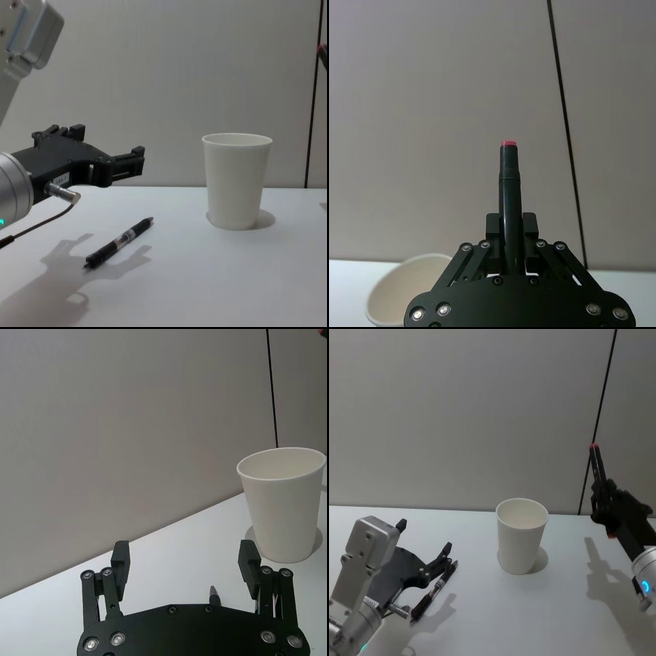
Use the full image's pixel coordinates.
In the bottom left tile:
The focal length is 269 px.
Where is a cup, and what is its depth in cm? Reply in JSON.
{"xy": [283, 502], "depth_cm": 25.9}
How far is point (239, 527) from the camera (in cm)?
38.8
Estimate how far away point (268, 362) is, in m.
0.422
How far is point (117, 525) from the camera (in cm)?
41.6
